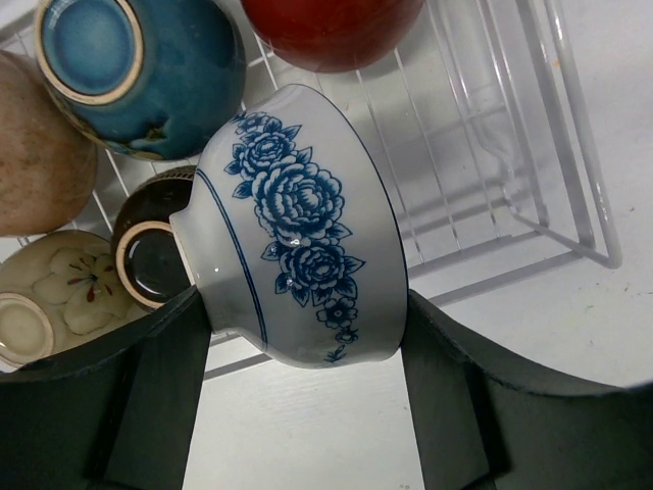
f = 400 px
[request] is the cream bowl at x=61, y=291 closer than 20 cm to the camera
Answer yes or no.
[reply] no
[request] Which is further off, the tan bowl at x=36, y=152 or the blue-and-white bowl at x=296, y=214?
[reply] the tan bowl
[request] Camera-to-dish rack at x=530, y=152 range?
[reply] 29.2 cm
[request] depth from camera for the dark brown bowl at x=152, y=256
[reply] 23.2 cm
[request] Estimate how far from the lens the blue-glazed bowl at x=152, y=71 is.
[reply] 20.6 cm
